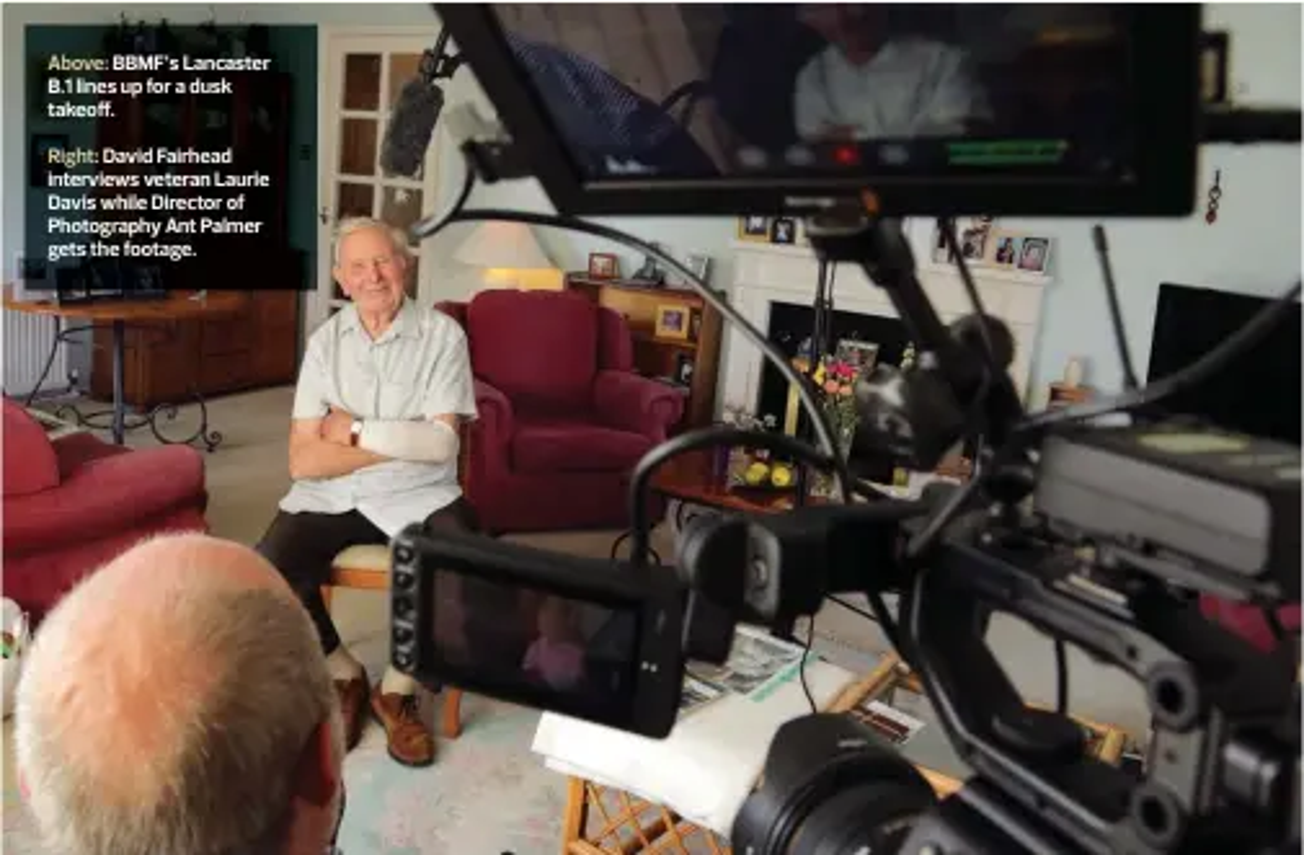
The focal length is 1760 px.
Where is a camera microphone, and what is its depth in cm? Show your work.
Location: (417, 112)
Opposite edges: (393, 174), (448, 32)
Size in the image = sqrt((448 - 393)^2 + (174 - 32)^2) = 152 px
Real size ≈ 25.9 cm
Distance from the camera = focal length * real size / size in the image = 1760 * 25.9 / 152 = 299.9 cm
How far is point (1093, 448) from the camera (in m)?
2.089
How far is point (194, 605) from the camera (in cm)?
239.2
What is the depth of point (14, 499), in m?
4.369
